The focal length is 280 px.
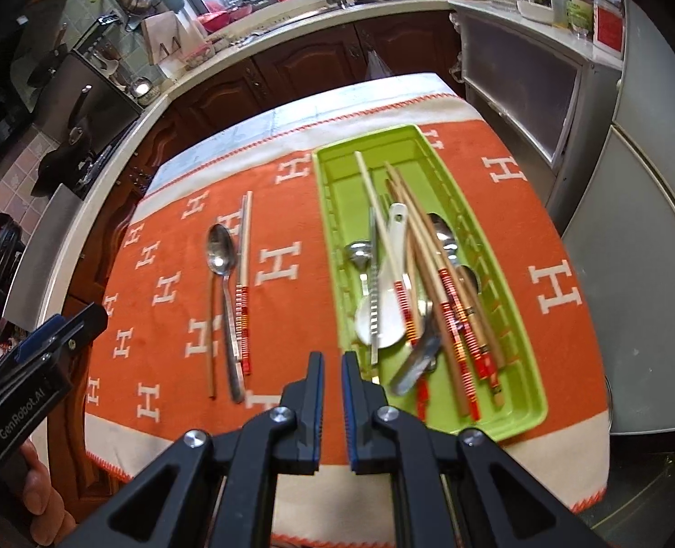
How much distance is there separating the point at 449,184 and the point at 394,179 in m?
0.065

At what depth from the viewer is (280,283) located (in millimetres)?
271

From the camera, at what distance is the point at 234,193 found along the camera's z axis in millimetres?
371

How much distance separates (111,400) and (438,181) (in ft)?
1.625

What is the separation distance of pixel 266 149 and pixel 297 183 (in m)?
0.125

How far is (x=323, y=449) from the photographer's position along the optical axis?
0.185 metres

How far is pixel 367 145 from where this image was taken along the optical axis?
11.24 inches

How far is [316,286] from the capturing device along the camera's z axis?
0.258 m

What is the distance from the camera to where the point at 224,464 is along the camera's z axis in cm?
6.0

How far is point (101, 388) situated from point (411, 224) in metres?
0.477

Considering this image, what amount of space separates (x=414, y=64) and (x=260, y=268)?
98.5cm

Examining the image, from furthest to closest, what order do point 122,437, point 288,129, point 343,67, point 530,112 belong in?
point 343,67
point 530,112
point 288,129
point 122,437

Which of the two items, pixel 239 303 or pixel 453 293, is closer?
pixel 453 293

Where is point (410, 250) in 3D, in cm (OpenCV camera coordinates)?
(6.1, -2.0, 22.7)

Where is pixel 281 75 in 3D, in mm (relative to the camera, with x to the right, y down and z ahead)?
(-193, -706, 792)

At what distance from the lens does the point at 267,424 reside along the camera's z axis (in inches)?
2.82

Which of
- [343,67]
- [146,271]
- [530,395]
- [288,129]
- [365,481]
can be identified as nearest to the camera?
[530,395]

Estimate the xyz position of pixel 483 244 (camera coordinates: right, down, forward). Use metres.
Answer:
(0.105, -0.022, 0.182)

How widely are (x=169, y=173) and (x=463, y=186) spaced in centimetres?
58.3

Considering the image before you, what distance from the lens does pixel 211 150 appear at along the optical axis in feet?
1.616

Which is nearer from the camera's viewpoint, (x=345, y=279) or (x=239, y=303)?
(x=345, y=279)

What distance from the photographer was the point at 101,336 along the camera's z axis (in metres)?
0.335

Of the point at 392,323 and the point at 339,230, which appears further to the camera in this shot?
the point at 339,230
